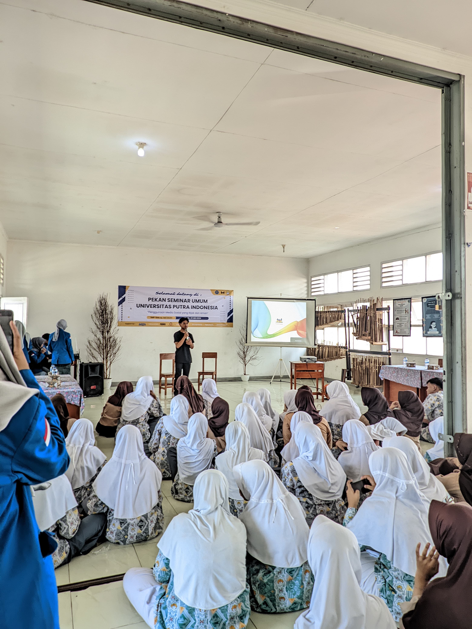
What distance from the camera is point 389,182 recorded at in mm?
5332

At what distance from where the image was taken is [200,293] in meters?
10.7

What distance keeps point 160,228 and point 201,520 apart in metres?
6.66

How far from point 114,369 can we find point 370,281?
616 centimetres

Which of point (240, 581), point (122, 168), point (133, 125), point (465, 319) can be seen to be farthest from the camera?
point (122, 168)

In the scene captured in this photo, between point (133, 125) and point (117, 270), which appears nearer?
point (133, 125)

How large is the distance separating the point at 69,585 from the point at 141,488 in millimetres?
706

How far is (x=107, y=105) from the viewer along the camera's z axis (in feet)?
11.3

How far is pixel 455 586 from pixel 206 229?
23.8ft

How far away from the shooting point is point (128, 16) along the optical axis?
2369mm

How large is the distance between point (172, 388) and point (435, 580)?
23.5ft

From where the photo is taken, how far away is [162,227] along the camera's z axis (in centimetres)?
787

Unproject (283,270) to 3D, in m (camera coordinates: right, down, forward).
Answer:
(1.29, -1.21, 11.55)

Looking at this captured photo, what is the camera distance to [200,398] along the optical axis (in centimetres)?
532

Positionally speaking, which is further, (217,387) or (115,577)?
(217,387)

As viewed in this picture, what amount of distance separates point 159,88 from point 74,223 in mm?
5086

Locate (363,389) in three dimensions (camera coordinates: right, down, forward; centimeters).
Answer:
(144, 86, 484)

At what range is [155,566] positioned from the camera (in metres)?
2.22

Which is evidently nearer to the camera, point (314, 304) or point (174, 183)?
point (174, 183)

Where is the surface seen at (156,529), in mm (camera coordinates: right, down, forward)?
(-590, 1597, 3158)

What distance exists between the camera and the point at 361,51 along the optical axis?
2420 millimetres

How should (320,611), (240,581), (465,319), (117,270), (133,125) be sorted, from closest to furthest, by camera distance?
(320,611) < (240,581) < (465,319) < (133,125) < (117,270)

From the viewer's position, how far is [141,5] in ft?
6.60
